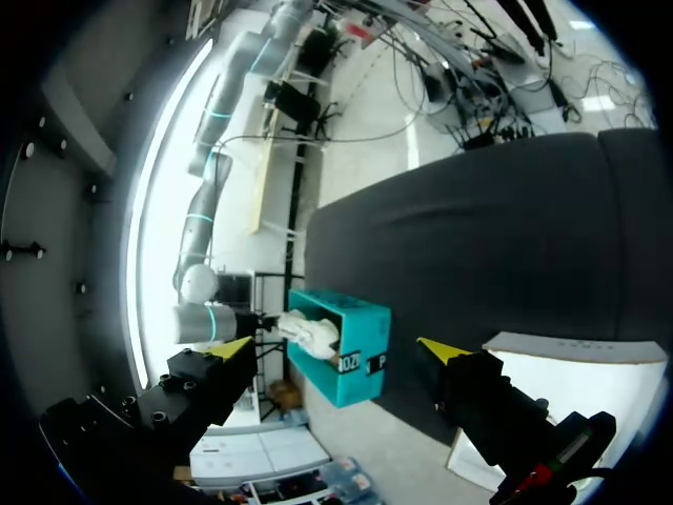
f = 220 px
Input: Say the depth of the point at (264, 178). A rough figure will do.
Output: 2.6m
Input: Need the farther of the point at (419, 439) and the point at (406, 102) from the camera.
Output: The point at (406, 102)
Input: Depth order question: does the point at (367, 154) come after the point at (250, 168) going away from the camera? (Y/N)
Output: N
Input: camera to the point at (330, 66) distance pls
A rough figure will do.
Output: 3.0m
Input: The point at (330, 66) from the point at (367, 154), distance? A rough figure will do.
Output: 2.7m
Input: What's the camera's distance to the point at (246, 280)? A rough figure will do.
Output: 2.7m
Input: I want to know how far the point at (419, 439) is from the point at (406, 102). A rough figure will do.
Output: 2.8m
